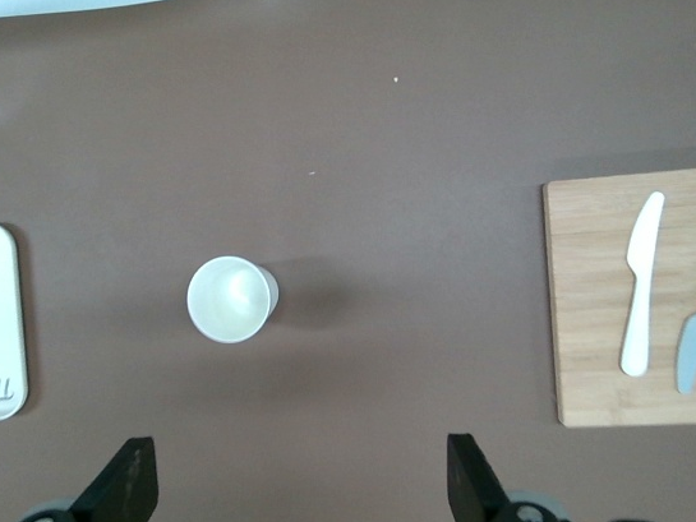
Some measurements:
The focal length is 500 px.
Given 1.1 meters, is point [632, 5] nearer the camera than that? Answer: Yes
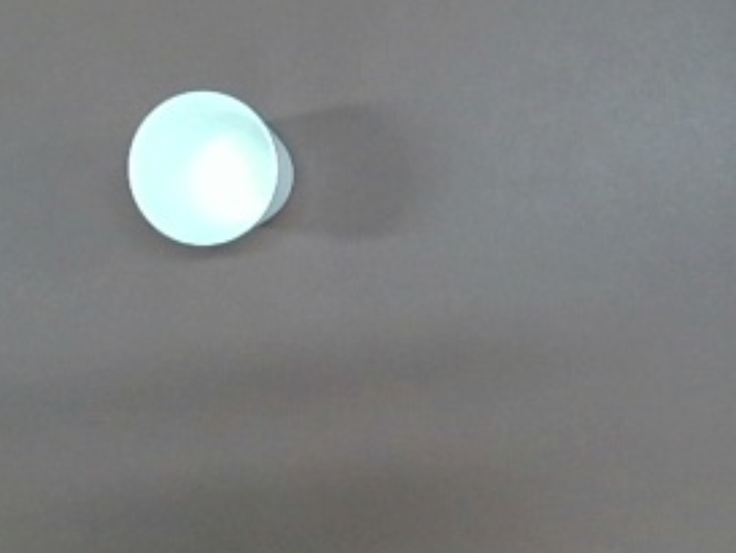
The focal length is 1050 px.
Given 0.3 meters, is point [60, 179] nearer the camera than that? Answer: No
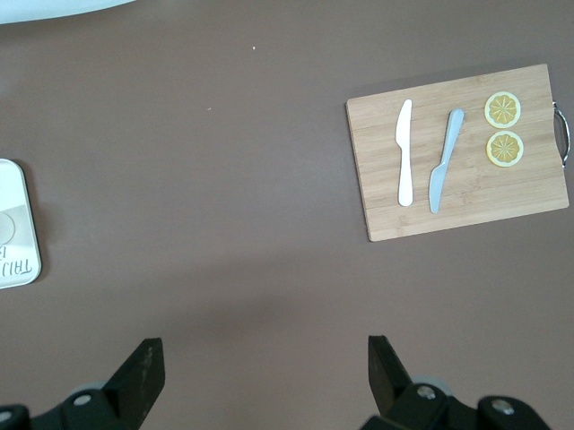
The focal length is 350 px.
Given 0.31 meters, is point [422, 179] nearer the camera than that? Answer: No
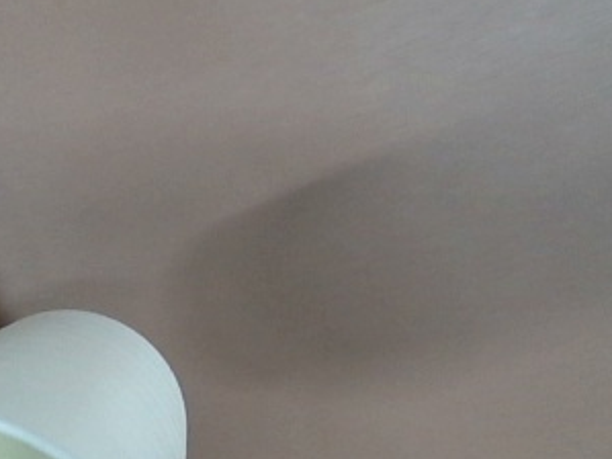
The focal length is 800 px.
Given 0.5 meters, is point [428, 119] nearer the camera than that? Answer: Yes
